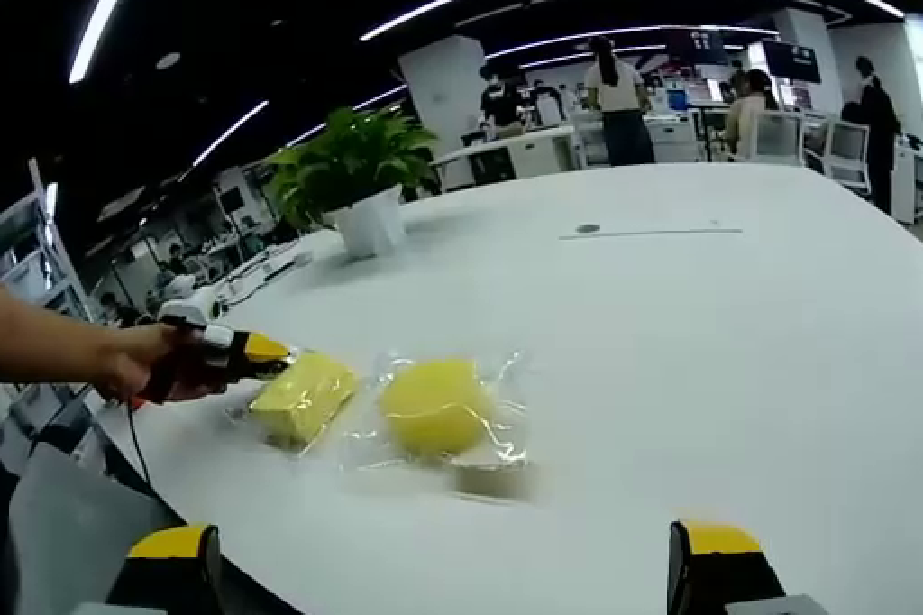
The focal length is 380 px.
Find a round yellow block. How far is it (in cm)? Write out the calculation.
Pixel: (435, 404)
Edges: (392, 428), (484, 387)
Size in pixels = √((484 - 392)² + (428 - 387)²) = 101 px
True size ≈ 7.2 cm
Depth = focal length · true size / size in pixels = 380 · 7.2 / 101 = 27.1 cm
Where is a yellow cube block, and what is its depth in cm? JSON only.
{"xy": [300, 404], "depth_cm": 32.8}
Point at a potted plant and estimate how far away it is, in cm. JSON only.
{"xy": [347, 175], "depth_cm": 66.9}
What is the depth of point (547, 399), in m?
0.28
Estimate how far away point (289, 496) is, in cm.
27.6
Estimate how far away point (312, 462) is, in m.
0.30
